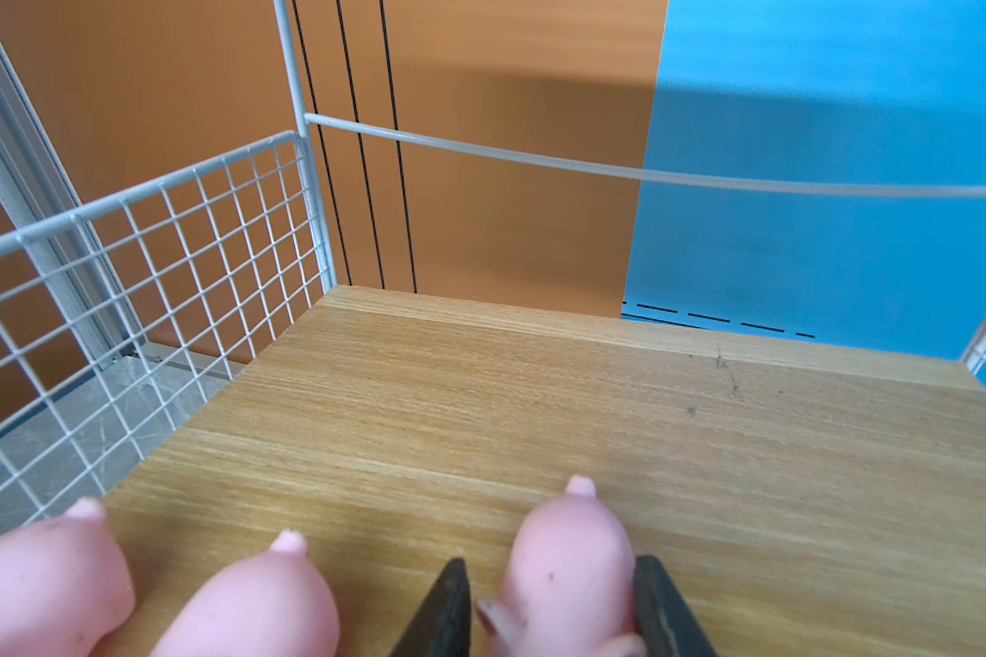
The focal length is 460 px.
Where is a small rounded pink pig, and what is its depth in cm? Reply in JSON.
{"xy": [564, 650], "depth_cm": 7.8}
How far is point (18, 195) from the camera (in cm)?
47.2
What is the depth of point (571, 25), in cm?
31.3
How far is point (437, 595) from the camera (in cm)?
8.1
